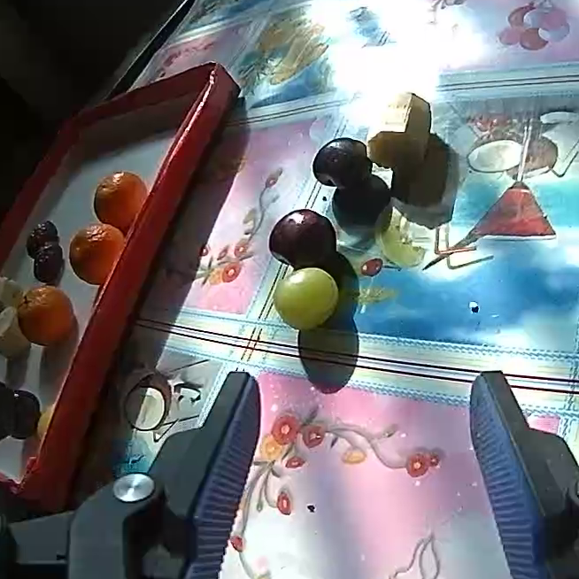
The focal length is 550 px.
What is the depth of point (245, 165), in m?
0.314
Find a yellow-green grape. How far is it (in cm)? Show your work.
Pixel: (306, 299)
Edge pixels: (282, 318), (332, 277)
Apparent span = √((332 − 282)² + (318 − 277)²) = 65 px
True span ≈ 2.6 cm
Distance = focal length × true span / apparent span = 550 × 2.6 / 65 = 22.0 cm
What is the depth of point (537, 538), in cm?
7.0
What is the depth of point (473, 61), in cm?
27.6
